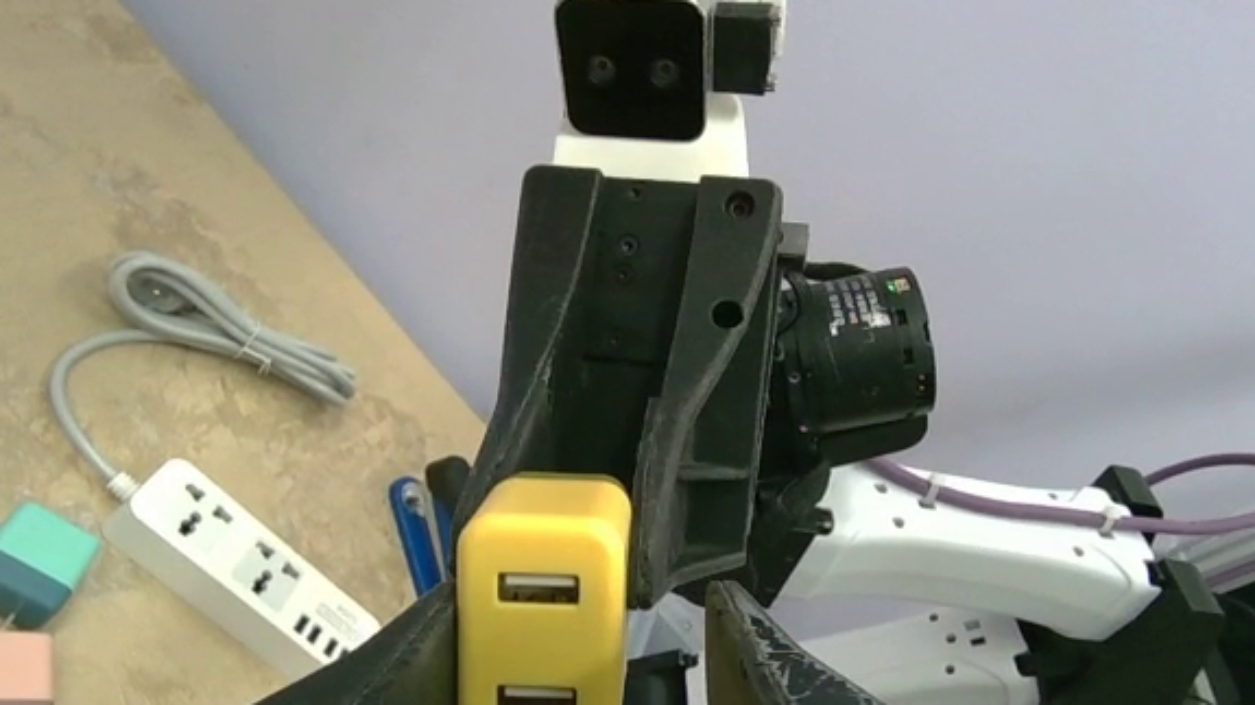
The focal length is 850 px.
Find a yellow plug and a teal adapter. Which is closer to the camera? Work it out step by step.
Yellow plug: at (544, 548), depth: about 12.3 cm
Teal adapter: at (29, 568), depth: about 38.3 cm
Comparison: 12.3 < 38.3
Closer: yellow plug
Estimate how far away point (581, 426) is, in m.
0.236
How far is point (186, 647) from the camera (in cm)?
45.2
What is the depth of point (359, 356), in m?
0.678
